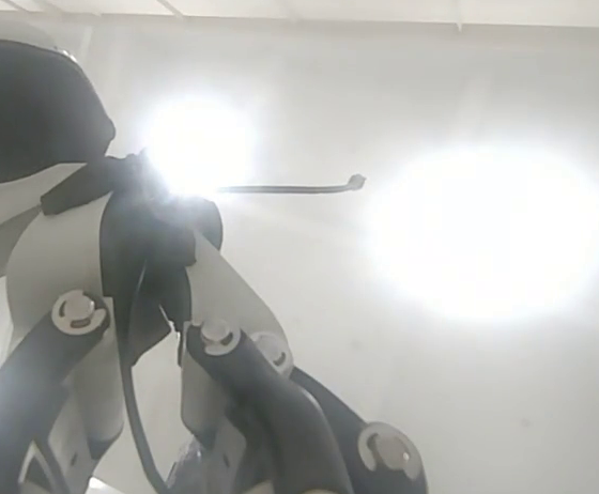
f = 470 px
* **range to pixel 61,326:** 8.1 centimetres
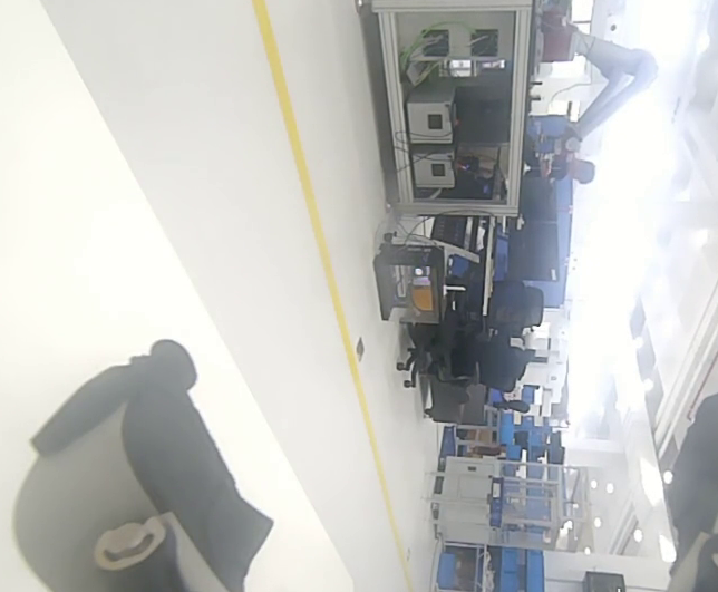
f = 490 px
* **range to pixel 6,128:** 30.5 centimetres
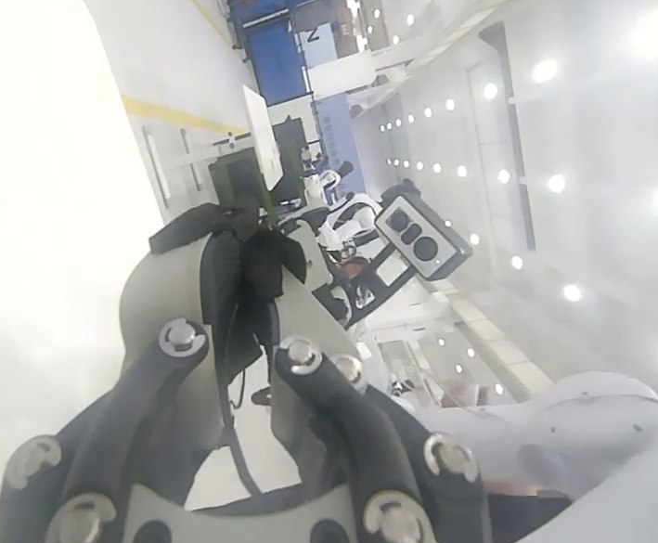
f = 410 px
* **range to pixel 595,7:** 473.2 centimetres
